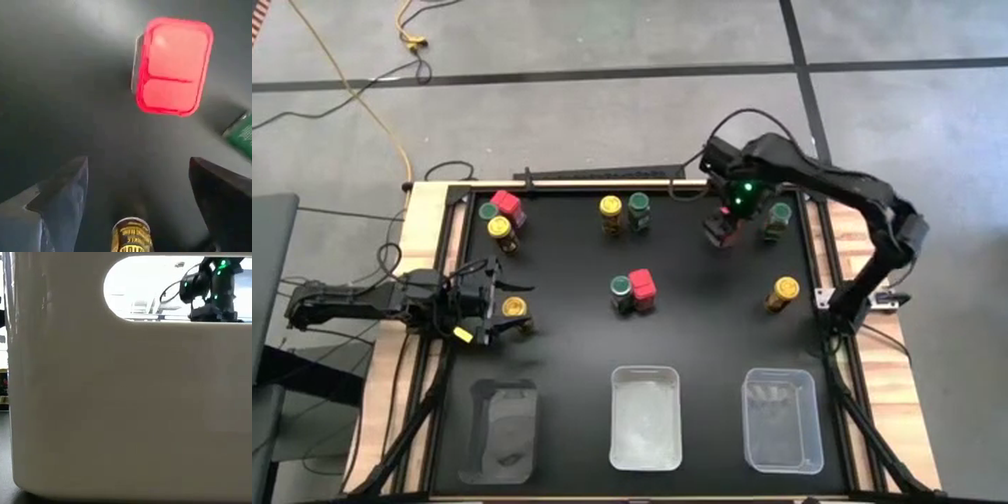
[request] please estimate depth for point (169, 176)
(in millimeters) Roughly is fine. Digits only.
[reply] 285
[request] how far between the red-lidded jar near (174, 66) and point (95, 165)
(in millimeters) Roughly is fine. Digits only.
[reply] 172
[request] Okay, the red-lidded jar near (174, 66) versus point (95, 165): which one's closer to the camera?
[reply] red-lidded jar near (174, 66)
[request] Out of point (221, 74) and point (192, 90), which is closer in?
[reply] point (192, 90)
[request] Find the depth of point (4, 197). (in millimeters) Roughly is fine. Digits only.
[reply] 283
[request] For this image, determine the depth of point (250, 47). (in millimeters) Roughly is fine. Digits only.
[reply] 246
